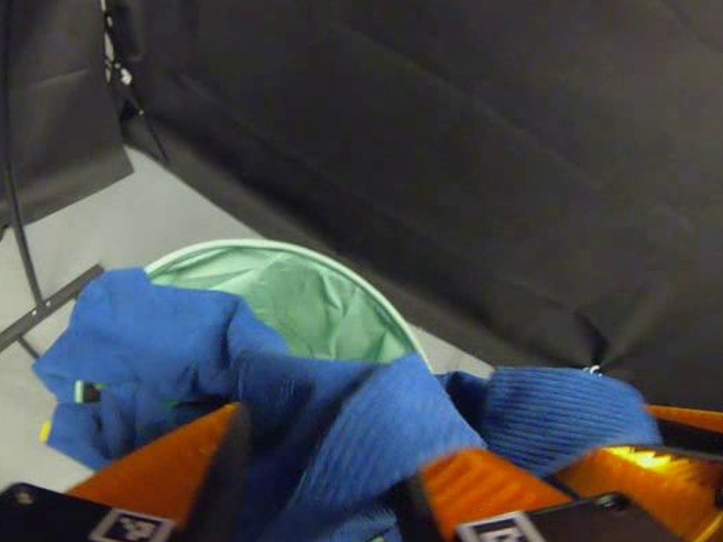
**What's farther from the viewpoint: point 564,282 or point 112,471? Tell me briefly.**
Point 564,282, by depth.

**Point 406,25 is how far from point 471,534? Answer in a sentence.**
My estimate is 665 mm.

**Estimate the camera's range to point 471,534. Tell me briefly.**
Depth: 77 mm.

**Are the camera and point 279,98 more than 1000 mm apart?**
No

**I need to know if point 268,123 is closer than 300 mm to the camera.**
No

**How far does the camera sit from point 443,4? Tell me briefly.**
Maybe 506 mm.

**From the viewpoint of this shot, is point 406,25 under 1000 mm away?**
Yes

